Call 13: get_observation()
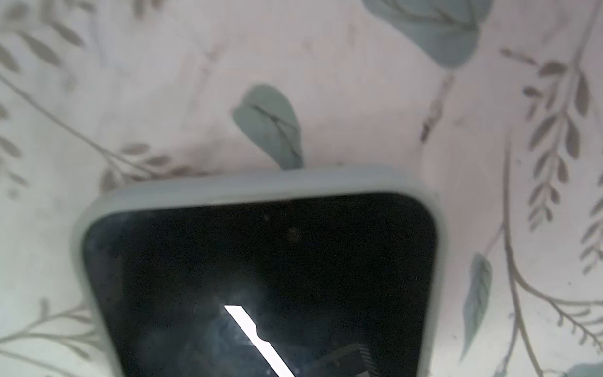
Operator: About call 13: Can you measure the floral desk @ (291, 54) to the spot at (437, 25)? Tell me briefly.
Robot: roughly 31 millimeters
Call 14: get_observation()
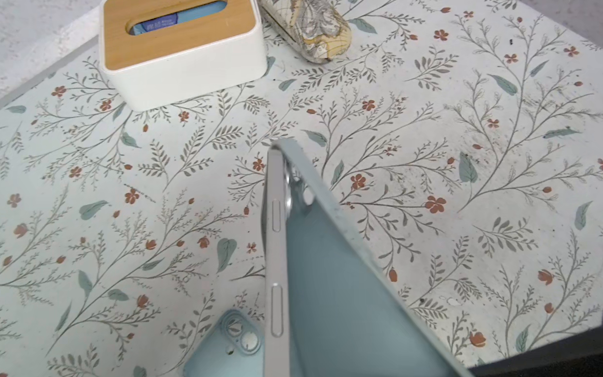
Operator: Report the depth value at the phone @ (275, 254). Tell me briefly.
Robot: Looks like 118 millimeters.
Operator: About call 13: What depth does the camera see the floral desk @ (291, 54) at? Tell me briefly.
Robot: 68 millimeters, roughly.
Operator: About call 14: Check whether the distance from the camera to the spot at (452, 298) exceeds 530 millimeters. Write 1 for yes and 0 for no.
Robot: 0
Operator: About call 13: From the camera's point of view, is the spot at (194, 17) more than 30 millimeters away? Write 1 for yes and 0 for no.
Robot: 1
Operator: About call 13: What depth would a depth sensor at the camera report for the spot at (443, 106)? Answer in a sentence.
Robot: The depth is 80 millimeters.
